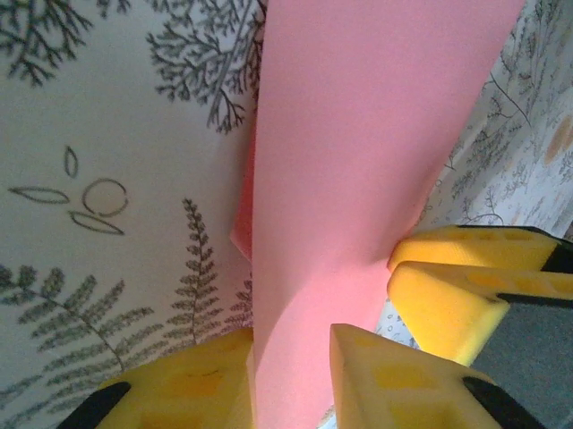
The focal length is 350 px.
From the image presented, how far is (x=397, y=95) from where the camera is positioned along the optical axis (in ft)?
0.338

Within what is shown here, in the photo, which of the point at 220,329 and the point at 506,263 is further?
the point at 506,263

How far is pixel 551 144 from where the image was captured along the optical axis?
257 millimetres

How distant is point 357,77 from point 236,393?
0.077 meters

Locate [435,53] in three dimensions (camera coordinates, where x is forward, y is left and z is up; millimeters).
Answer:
(107, -45, 50)

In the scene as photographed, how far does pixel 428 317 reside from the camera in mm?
117

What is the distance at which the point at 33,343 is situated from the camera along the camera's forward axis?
64mm

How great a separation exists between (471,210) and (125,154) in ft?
0.626

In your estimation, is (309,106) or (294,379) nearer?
(309,106)

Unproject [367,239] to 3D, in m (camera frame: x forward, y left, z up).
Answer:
(0.129, -0.029, -0.009)

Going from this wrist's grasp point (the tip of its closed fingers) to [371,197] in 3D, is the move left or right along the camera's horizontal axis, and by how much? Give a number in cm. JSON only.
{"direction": "right", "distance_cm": 2.5}

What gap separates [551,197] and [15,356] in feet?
1.392

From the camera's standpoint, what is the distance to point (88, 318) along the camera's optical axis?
69 millimetres

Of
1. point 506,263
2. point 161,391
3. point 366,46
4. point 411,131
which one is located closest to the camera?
point 161,391

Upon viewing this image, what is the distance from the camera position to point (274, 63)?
7.2 centimetres

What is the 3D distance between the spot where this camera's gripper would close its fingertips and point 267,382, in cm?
3.7

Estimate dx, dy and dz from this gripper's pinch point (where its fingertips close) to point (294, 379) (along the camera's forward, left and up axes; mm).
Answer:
(41, 0, -29)

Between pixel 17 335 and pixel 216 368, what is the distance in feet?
0.118

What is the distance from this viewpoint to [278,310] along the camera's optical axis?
10.8 cm

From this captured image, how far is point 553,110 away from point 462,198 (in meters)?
0.109

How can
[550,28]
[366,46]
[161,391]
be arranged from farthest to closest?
[550,28] > [366,46] > [161,391]

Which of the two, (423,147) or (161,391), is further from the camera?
(423,147)

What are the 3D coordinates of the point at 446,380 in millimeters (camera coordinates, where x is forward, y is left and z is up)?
(63, -28, -30)

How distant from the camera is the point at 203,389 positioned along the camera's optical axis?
62 mm

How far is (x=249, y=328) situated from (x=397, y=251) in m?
0.085

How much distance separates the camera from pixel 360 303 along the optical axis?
14.9 cm

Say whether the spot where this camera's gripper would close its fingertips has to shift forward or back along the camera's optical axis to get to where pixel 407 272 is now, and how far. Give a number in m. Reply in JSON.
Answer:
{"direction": "forward", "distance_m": 0.032}
